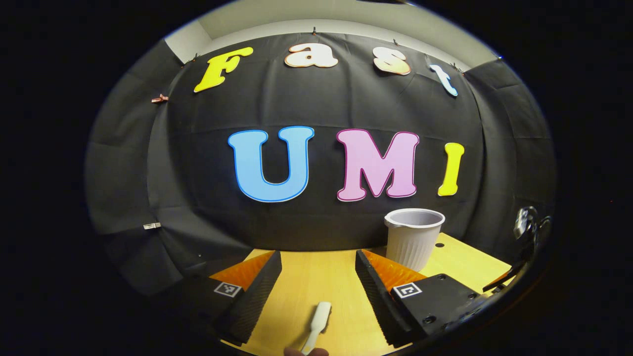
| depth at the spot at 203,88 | 47.9 centimeters |
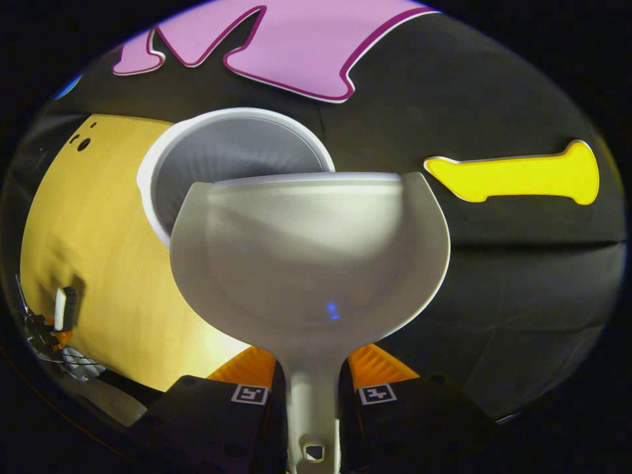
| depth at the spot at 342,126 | 25.3 centimeters |
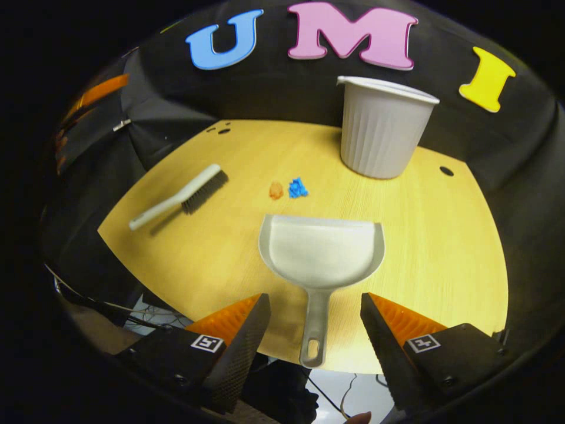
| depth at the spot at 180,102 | 70.3 centimeters |
